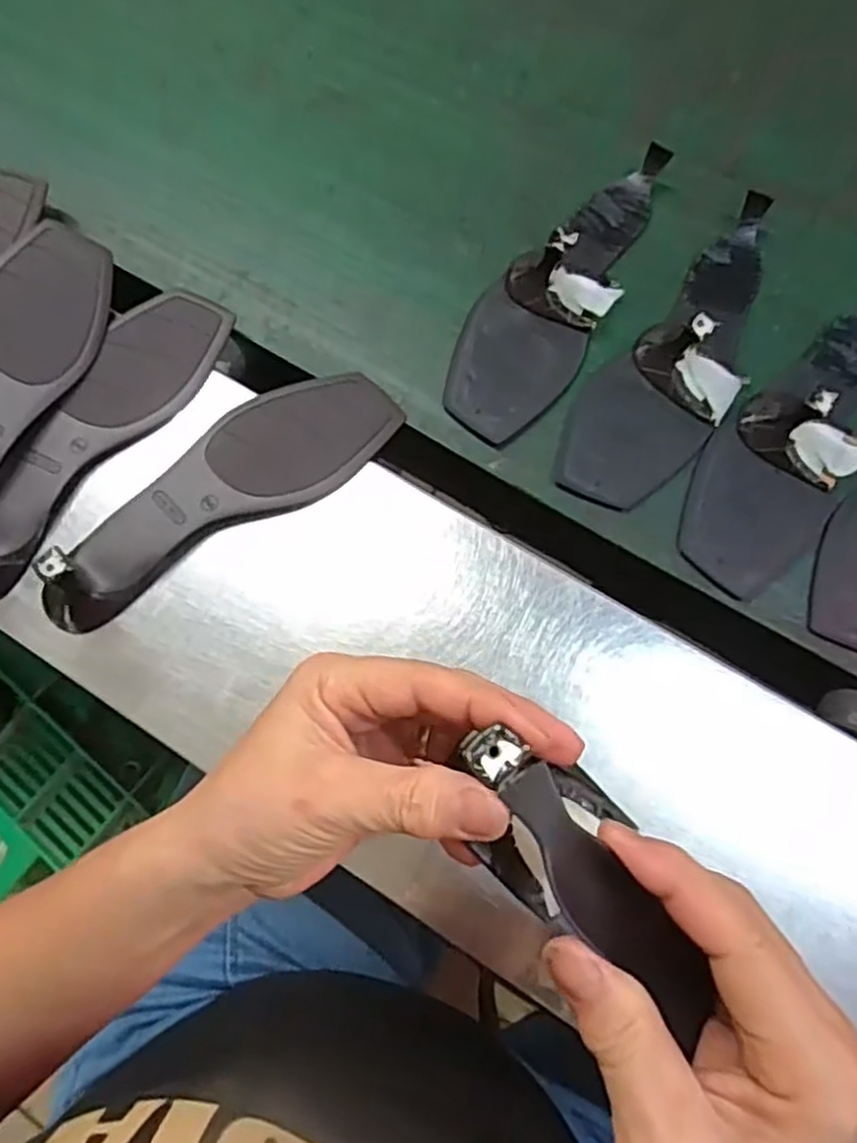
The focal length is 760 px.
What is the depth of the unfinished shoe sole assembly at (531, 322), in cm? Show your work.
Edge pixels: (654, 142), (487, 443)
True size ≈ 21.7 cm
Size in pixels = sqrt((654 - 487)^2 + (443 - 142)^2) = 344 px
Distance from the camera = focal length * true size / size in pixels = 760 * 21.7 / 344 = 47.9 cm
